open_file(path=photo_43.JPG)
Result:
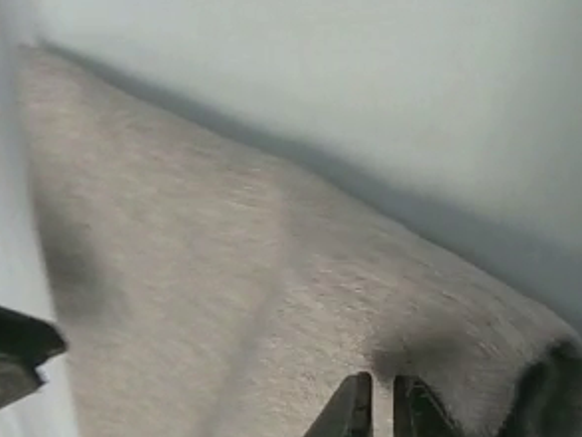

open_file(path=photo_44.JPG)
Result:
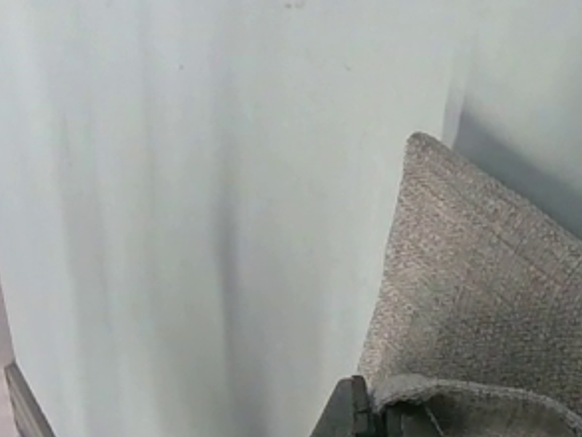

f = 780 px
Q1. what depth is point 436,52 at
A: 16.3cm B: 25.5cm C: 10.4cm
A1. A

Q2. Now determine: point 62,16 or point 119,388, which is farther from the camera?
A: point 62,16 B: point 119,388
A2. B

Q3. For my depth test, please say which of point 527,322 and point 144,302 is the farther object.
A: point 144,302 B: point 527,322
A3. A

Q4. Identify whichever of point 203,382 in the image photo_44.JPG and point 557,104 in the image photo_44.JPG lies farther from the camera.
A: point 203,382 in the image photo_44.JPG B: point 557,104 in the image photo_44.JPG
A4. A

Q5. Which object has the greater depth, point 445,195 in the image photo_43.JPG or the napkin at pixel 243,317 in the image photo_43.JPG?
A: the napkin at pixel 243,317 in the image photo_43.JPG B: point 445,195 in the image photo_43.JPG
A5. A

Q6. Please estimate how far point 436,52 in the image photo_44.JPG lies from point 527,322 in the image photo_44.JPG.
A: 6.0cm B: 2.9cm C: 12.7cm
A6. A

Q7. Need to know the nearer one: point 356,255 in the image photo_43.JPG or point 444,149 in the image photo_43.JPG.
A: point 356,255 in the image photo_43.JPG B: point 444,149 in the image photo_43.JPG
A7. B

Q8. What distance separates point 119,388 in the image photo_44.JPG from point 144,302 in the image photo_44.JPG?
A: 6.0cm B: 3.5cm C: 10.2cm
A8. C

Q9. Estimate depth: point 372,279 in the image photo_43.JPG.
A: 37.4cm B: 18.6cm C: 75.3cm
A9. B

